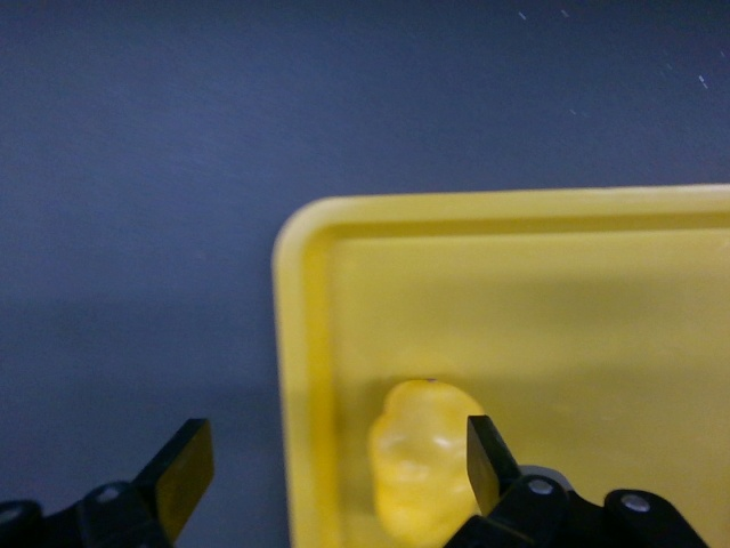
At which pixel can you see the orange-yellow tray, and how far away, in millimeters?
[300,343], 251 millimeters

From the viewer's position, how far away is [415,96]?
255 millimetres

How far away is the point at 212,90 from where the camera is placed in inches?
10.32

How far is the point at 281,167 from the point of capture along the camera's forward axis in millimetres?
266

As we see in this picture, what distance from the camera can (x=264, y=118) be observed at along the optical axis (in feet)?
0.861

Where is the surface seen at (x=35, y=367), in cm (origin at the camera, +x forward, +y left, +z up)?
(29.5, 22.4, -5.9)

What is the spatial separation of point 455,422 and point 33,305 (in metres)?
0.279

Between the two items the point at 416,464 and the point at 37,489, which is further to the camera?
the point at 37,489

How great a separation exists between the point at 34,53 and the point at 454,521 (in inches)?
14.42

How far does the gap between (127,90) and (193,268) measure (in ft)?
0.374

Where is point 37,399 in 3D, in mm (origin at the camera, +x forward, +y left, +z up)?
(298, 226, -82)

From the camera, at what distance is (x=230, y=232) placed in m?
0.273

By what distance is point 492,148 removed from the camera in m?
0.257

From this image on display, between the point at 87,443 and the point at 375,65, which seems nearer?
the point at 375,65

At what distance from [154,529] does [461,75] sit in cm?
25.3

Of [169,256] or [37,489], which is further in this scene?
[37,489]

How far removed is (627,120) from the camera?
250 mm

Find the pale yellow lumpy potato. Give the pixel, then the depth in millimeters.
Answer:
(424, 475), 234 millimeters

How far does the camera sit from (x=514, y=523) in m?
0.090
